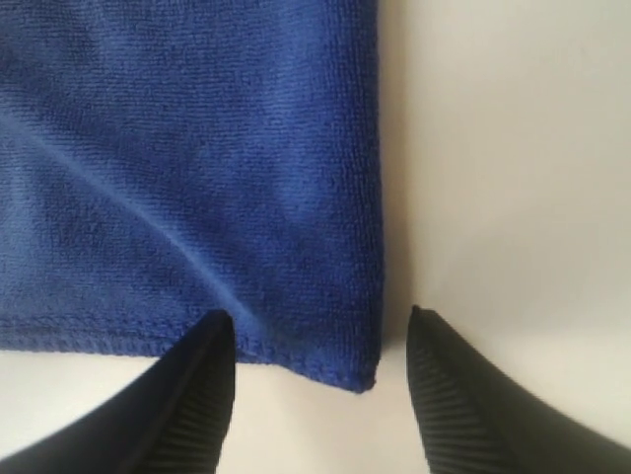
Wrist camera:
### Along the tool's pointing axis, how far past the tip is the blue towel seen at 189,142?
roughly 2.6 cm

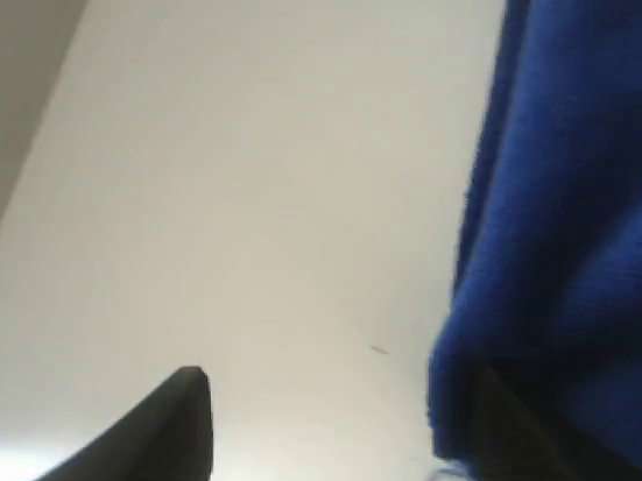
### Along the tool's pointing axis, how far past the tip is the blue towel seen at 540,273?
roughly 1.5 cm

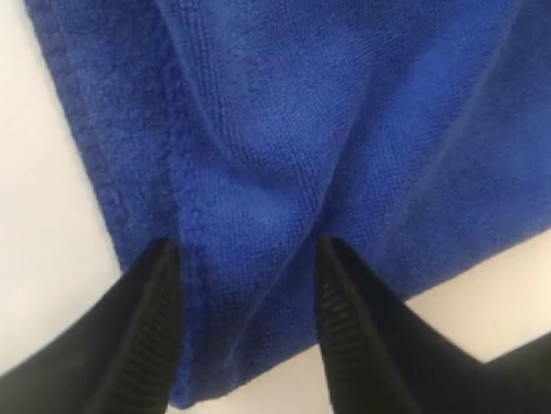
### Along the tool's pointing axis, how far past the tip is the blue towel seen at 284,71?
roughly 3.5 cm

